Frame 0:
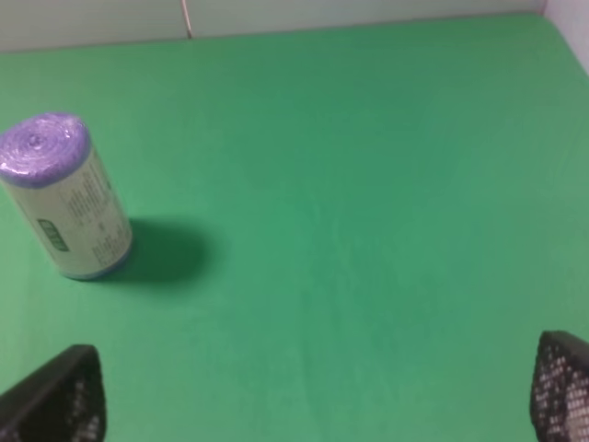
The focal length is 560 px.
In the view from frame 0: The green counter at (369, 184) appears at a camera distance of 50.7 cm.
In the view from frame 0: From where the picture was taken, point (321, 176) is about 51.3 cm away.
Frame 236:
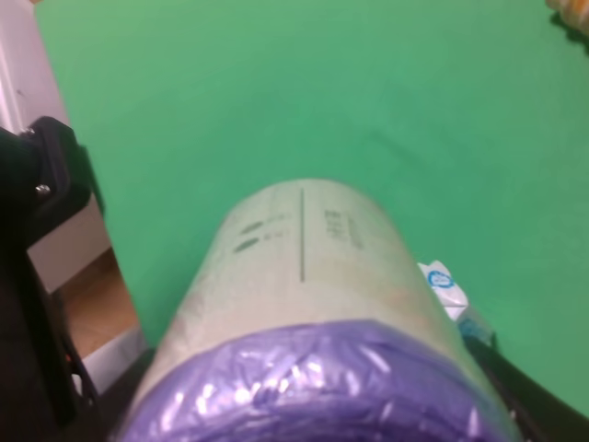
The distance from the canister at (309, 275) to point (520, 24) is 32.9 cm.
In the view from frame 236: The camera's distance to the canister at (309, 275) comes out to 9.6 cm.
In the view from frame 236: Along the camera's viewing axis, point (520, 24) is 36.2 cm out.
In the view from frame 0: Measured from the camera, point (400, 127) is 55.6 cm away.
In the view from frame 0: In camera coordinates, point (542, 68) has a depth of 61.7 cm.
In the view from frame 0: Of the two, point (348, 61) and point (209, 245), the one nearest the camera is point (209, 245).
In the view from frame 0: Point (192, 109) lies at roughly 57.3 cm from the camera.
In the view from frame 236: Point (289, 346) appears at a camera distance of 7.9 cm.
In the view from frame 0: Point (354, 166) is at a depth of 52.2 cm.
